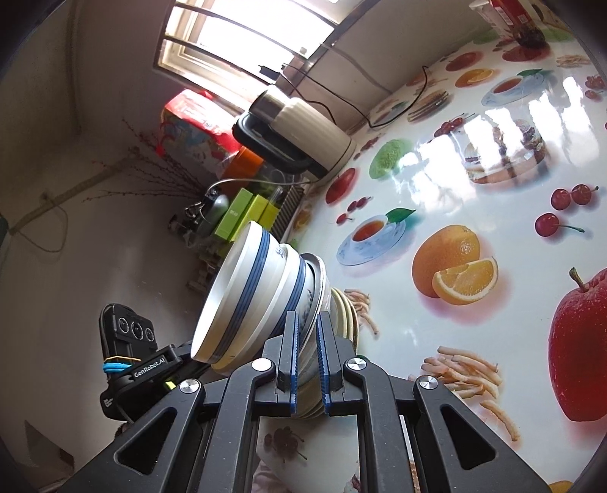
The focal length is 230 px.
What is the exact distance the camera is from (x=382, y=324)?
7.36 inches

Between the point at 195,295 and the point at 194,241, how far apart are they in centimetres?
34.6

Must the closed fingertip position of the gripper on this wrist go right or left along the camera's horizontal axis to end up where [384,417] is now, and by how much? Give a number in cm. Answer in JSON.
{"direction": "right", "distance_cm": 2.1}

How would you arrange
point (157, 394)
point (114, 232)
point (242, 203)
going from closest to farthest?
point (157, 394)
point (242, 203)
point (114, 232)

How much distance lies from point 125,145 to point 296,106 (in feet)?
3.522

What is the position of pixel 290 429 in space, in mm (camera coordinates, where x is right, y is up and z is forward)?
(-13, -185, 200)

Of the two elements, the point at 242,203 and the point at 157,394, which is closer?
the point at 157,394

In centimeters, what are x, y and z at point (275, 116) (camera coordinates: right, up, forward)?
(-5.5, 28.8, 41.4)

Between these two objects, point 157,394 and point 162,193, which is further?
point 162,193

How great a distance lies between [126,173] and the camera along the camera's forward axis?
2.951 feet

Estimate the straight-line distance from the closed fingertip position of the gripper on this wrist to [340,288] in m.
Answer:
0.145

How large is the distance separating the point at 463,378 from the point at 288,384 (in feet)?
0.373

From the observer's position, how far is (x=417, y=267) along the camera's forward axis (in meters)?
0.184

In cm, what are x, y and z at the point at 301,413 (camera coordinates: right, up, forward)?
(-0.1, -13.0, 16.3)

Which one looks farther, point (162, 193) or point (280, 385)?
point (162, 193)

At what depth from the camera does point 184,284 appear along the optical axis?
3.408 feet

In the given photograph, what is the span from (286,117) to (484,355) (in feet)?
1.575

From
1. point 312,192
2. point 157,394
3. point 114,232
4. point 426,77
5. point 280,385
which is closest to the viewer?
point 280,385

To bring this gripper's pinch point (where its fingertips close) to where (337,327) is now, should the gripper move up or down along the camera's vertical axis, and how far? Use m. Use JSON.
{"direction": "down", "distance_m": 0.020}

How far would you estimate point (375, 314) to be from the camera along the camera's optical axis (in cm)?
20.0

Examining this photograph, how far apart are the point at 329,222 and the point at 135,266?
1.008 m

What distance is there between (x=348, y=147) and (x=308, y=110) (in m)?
0.118

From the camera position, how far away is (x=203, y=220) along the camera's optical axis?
23.92 inches

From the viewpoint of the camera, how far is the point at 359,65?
0.433 meters

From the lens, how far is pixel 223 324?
11.6cm

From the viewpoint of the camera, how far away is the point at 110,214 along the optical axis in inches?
34.00

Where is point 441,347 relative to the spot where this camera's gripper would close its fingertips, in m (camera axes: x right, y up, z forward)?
(0.093, -0.025, 0.001)
